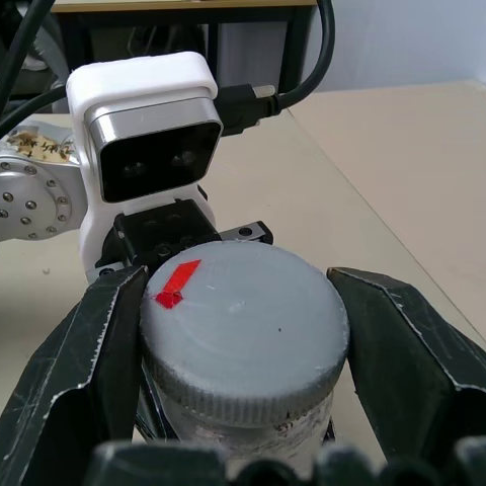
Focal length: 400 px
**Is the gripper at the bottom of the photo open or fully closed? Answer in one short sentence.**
The gripper is open, with its jaws apart on either side of a jar.

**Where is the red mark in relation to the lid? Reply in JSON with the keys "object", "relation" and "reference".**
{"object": "red mark", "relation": "on", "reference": "lid"}

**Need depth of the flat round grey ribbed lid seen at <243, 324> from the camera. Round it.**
3in.

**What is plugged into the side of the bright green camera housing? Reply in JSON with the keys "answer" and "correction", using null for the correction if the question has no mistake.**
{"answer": "a black cable", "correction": "The camera housing is white and silver, not bright green."}

